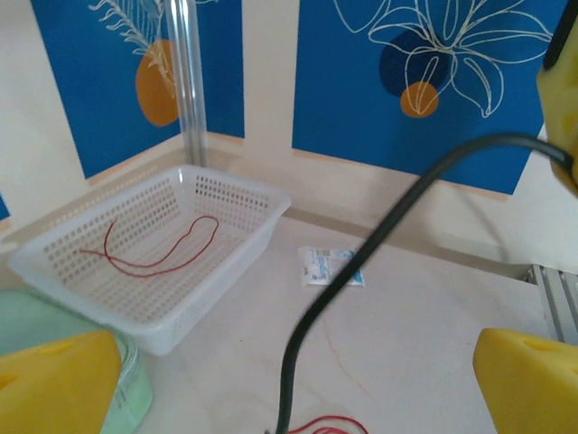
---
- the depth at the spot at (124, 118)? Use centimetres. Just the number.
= 63.1
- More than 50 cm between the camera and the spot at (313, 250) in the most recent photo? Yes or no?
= Yes.
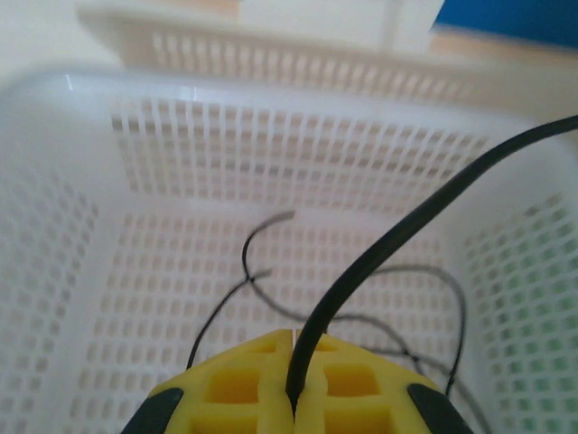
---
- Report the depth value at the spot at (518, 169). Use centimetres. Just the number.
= 23.3
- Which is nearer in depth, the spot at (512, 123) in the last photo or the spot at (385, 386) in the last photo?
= spot at (385, 386) in the last photo
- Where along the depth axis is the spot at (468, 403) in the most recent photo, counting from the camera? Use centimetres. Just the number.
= 23.1
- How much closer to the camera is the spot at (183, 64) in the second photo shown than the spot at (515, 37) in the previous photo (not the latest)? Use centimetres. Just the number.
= 23.4
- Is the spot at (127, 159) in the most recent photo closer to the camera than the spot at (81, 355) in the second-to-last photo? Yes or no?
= No.
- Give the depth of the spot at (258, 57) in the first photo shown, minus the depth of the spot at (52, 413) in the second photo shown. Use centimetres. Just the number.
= 46.8
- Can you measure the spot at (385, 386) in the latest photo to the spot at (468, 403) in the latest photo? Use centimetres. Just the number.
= 21.5
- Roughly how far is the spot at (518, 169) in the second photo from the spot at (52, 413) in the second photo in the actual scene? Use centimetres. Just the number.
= 32.5
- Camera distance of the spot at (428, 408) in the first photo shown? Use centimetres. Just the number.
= 41.7
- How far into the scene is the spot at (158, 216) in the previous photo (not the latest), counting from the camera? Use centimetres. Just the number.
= 66.5
